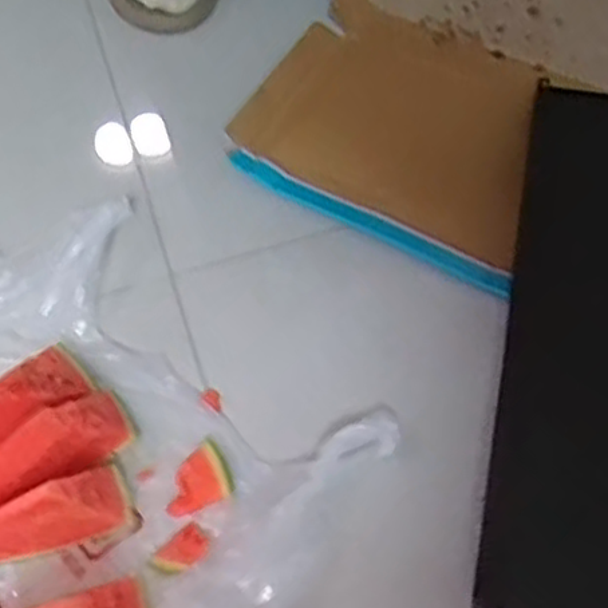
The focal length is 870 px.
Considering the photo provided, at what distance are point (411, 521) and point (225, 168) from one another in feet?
1.130

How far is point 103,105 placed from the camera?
83.3 centimetres

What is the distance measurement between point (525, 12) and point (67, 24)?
0.481 m

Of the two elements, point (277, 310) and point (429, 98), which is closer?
point (277, 310)

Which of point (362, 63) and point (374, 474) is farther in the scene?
point (362, 63)

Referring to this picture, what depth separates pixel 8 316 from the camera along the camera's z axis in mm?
685

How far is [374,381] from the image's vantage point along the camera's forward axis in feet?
2.159

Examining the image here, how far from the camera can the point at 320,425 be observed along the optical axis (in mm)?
654

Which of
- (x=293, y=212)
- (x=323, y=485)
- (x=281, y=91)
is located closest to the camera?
(x=323, y=485)

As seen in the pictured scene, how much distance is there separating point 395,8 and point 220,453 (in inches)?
20.85

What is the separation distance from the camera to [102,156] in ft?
2.548

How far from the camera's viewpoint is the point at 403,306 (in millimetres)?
674

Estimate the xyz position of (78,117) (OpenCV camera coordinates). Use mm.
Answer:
(-218, -180, 831)

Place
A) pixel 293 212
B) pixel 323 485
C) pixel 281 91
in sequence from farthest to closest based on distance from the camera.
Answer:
pixel 281 91
pixel 293 212
pixel 323 485

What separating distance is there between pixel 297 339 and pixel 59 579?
241 mm

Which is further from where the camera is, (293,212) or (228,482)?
(293,212)

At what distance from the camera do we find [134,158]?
2.501 feet

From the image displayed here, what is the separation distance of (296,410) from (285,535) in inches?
4.43

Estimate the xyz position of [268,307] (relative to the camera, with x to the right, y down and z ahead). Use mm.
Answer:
(-28, 3, 686)

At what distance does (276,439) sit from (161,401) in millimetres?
91

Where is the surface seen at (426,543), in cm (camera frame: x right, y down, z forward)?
(8.4, 16.4, 60.1)

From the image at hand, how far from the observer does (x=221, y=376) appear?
0.670m

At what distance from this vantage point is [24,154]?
0.809 metres
